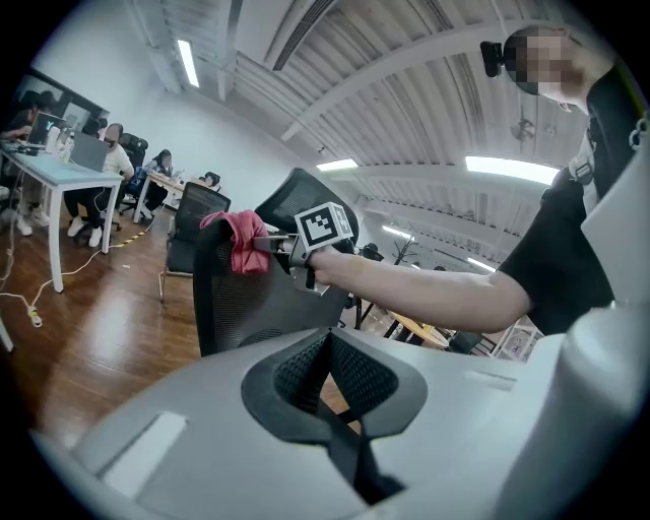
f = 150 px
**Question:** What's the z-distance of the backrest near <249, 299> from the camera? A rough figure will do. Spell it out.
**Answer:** thirty-two centimetres

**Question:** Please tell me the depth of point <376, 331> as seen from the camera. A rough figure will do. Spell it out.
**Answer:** two hundred sixty centimetres

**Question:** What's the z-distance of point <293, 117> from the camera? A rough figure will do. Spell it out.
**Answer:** two hundred twenty centimetres

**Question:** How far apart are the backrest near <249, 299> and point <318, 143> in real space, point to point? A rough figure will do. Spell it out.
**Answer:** three hundred seventy-eight centimetres

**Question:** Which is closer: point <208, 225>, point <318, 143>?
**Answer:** point <208, 225>

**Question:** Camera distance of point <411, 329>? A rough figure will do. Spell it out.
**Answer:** one hundred twenty-nine centimetres

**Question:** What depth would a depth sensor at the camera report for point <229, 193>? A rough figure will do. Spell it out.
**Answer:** two hundred ninety-one centimetres

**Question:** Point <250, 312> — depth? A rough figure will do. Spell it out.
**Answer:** thirty-two centimetres

